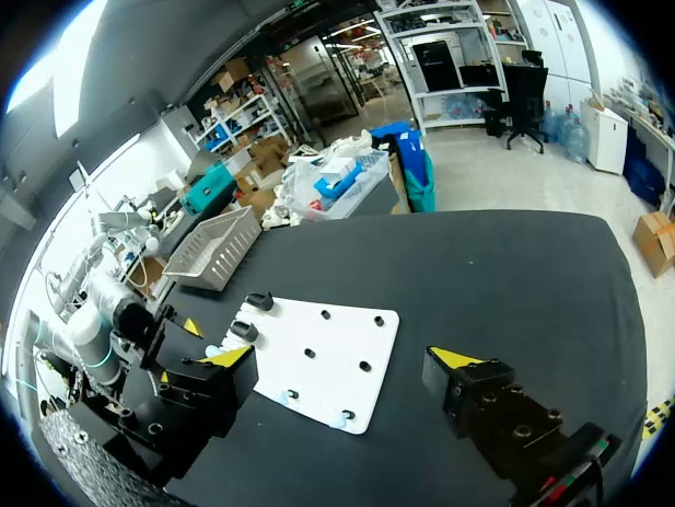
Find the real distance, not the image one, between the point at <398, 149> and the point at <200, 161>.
about 356.9 centimeters
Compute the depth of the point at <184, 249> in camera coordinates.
about 70.1 centimeters
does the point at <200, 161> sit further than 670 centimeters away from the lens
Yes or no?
no
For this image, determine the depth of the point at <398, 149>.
about 120.5 centimeters
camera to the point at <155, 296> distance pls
about 240.2 centimeters
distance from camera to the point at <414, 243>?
about 35.9 centimeters
